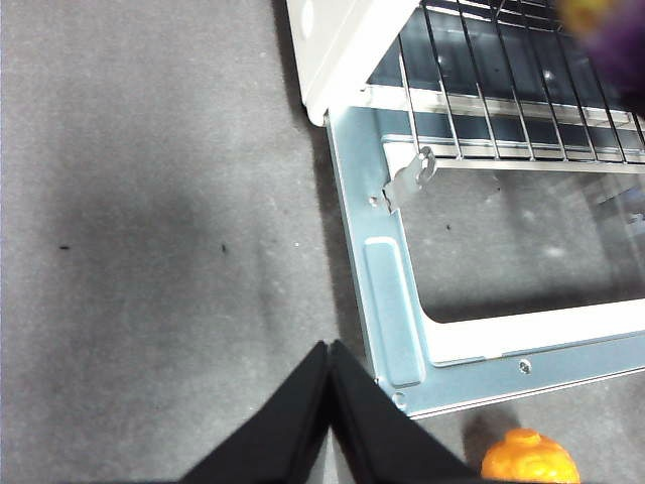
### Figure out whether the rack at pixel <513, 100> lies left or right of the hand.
Right

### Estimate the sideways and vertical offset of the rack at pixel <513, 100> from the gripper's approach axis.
12.3 cm right, 5.2 cm up

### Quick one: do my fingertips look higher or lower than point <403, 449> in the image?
Higher

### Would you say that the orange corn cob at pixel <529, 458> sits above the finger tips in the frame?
No

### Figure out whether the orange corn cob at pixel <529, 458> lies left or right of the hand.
Right

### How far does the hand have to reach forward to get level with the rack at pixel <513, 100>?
22.2 cm

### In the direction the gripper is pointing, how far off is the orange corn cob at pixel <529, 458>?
6.9 cm

